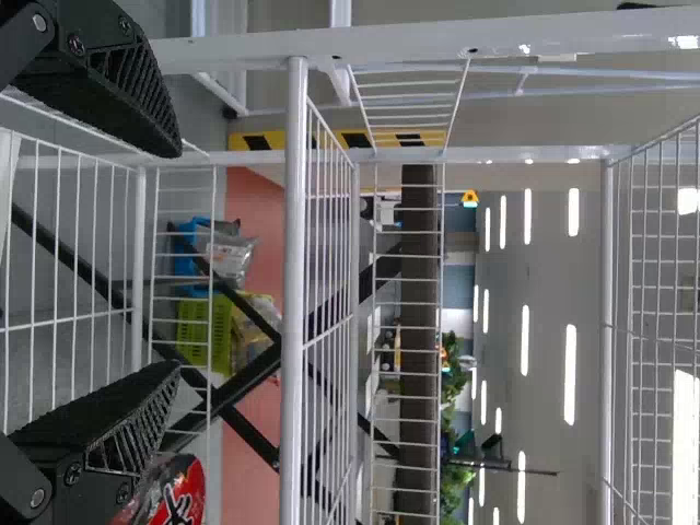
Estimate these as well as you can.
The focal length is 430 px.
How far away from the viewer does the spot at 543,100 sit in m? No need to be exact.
1.4
